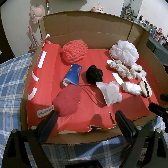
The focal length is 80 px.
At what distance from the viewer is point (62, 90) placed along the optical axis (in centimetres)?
14.1

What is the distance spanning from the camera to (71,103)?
128mm

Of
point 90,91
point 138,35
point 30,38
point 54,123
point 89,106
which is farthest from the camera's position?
point 30,38

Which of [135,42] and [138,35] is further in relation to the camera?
[135,42]

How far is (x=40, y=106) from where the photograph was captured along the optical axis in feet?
0.408

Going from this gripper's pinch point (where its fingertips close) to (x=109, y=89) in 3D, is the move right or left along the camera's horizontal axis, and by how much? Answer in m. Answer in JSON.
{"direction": "right", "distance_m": 0.050}

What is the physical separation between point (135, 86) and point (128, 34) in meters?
0.196

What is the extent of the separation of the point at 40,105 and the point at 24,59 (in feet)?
0.747

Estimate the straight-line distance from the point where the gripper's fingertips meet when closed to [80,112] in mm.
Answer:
24

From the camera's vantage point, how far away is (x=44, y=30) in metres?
0.170

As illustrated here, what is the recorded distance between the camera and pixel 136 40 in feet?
0.759

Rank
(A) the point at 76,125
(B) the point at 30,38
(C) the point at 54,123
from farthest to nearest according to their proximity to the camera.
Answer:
(B) the point at 30,38, (A) the point at 76,125, (C) the point at 54,123

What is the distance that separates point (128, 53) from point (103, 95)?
0.158 meters

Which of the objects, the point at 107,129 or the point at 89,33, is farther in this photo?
the point at 89,33

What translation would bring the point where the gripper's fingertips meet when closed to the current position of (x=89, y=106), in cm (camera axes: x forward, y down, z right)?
(2.6, 0.2, 0.7)

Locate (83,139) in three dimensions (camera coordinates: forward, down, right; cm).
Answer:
(9.6, 8.1, -0.1)

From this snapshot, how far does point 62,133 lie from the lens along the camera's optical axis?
4.66 inches

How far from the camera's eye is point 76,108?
0.133 meters

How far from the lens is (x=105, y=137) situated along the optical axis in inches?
3.68

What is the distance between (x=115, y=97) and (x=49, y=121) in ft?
0.419

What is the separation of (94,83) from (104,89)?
0.029 m

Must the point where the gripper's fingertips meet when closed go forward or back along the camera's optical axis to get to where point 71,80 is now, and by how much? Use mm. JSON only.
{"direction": "forward", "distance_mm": 23}

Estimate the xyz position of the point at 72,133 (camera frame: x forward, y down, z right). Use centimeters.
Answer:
(12.0, 8.7, -2.2)

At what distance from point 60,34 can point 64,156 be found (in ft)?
1.008

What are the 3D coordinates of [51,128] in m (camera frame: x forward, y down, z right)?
(0.082, 0.054, -0.042)

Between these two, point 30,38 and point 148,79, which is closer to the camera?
point 148,79

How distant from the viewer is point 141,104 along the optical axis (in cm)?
16.1
